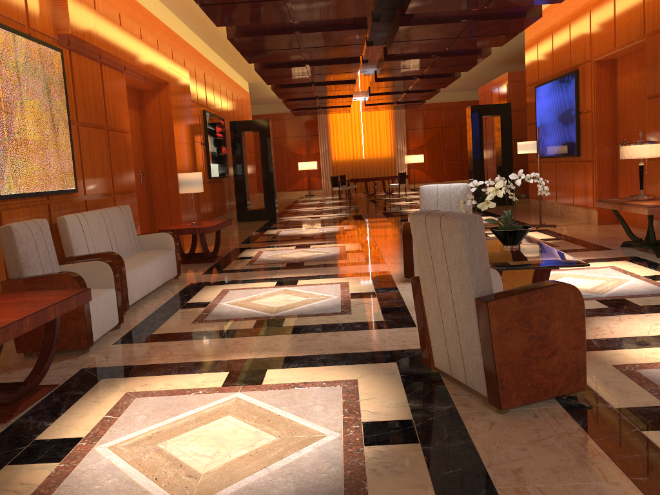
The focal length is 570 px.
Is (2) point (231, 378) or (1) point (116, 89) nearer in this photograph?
(2) point (231, 378)

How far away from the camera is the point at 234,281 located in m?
6.48

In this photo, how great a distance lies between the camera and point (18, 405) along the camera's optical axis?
3120 mm

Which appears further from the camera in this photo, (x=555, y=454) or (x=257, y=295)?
(x=257, y=295)

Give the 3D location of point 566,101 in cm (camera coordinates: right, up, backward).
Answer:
(416, 216, -1004)

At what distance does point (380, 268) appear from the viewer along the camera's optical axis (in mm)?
6735

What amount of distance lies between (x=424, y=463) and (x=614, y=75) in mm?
8617

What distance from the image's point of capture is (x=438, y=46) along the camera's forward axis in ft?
34.2

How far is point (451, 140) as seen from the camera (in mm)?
25426

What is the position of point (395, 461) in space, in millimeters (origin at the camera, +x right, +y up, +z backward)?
(270, -979, -2359)

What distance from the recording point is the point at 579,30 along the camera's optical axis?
31.1 feet

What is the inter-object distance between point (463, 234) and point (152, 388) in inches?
79.7

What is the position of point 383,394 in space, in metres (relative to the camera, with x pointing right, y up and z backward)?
(0.29, -0.91, -3.06)

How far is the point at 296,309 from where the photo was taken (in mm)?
5018

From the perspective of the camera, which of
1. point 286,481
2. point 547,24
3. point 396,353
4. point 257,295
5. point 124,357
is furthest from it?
point 547,24

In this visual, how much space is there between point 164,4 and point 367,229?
5.37 m

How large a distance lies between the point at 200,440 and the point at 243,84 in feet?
53.7

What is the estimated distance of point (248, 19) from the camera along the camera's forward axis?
25.4 feet

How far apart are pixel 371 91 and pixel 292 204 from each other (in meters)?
5.42

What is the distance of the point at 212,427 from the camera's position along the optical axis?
2.79 metres

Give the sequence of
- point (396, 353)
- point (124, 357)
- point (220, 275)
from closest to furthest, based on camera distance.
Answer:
point (396, 353) → point (124, 357) → point (220, 275)

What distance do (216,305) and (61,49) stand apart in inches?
120

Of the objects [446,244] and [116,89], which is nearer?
[446,244]
